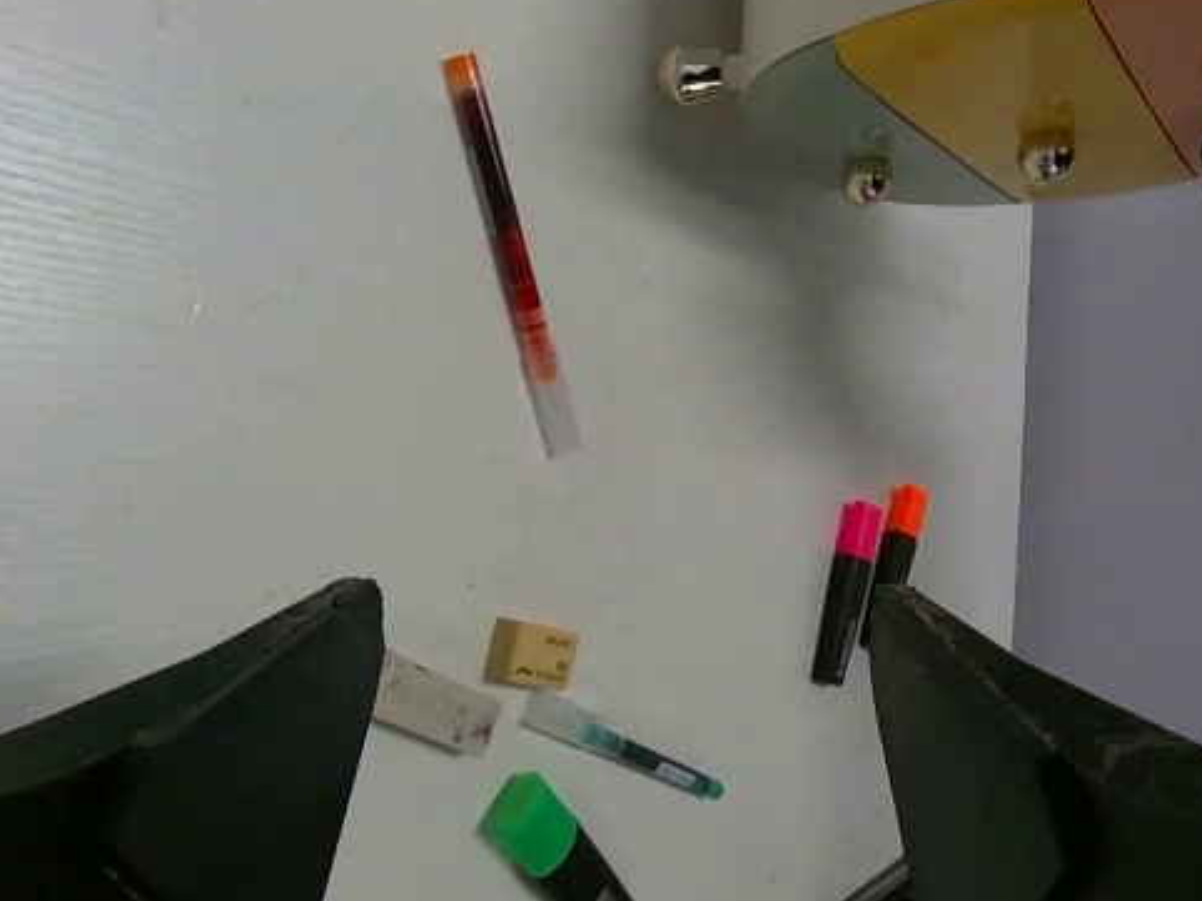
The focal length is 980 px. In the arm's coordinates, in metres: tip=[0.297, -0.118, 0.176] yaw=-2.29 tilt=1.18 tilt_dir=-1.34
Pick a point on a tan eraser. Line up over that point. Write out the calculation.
Tan eraser: at (534, 657)
Going straight down, the gripper lands at: (110, 545)
Gap right in the picture ≈ 0.141 m
Gap up in the picture ≈ -0.049 m
Picture right, in the arm's axes = (cos(yaw), sin(yaw)) = (cos(-2.29), sin(-2.29)) = (-0.659, -0.752)
Picture up, in the arm's axes = (-sin(yaw), cos(yaw)) = (0.752, -0.659)
Move = gap right × picture right + gap up × picture up = 0.141 × (-0.659, -0.752) + (-0.049) × (0.752, -0.659) = (-0.130, -0.074) m
New position = tip + move = (0.297, -0.118) + (-0.130, -0.074) = (0.167, -0.192) m
Length of the move = √((-0.130)² + (-0.074)²) = 0.150 m
Lined up before moving (within 0.02 m)? 0.150 ≥ 0.02, so no
